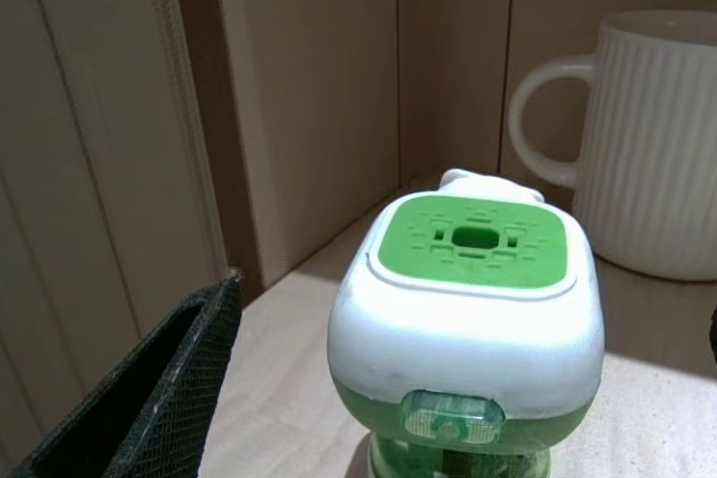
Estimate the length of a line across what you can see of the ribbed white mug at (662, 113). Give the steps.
Actual size ~ 12.2 cm
Edges: (613, 261), (696, 12)
Apparent size = sqrt((696 - 613)**2 + (261 - 12)**2) = 262 px
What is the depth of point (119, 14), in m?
0.457
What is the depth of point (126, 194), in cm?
55.5
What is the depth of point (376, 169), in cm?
32.6
